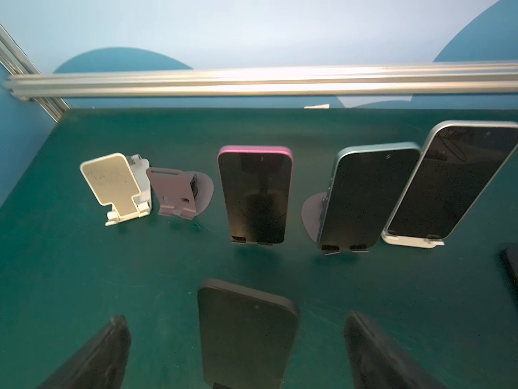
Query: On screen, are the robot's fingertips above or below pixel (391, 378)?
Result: above
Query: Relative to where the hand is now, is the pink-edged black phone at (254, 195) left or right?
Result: right
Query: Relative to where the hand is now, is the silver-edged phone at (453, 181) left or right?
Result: right
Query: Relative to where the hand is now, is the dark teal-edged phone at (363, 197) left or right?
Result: right
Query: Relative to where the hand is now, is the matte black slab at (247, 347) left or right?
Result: right
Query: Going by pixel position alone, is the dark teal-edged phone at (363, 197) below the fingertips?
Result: no
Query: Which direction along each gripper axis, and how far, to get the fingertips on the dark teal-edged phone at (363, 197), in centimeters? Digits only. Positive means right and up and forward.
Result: [13.4, -2.4, 14.6]
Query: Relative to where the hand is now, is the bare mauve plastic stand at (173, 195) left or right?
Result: left
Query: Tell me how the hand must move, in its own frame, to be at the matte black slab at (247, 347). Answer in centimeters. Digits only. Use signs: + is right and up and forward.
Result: [1.3, -9.3, 4.8]
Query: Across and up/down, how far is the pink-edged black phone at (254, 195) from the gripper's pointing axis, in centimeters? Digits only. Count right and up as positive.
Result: [2.6, -2.7]
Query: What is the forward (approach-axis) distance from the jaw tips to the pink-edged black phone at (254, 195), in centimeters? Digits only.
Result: 15.9
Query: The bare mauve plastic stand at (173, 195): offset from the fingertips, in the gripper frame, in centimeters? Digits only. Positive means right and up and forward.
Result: [-8.2, -6.9, 24.0]
